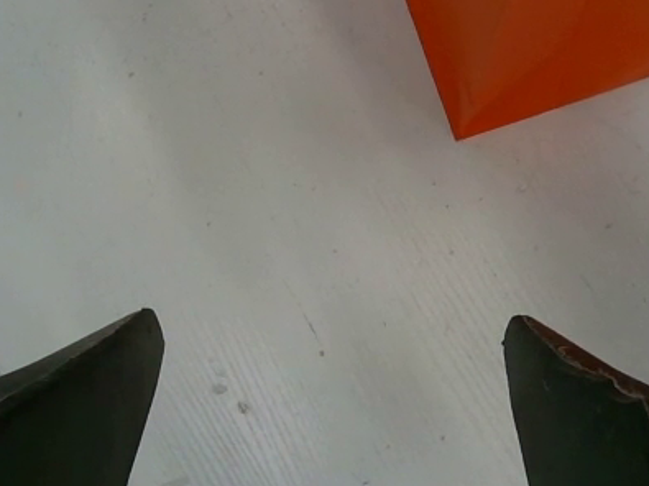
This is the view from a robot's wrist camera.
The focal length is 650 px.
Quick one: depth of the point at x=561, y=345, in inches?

~4.7 in

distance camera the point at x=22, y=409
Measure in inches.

~3.6 in

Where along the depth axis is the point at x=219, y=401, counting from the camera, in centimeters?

~32.7 cm

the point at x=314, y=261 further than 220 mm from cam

yes

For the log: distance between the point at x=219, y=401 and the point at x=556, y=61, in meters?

~0.225 m

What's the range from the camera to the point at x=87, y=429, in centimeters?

~11.3 cm

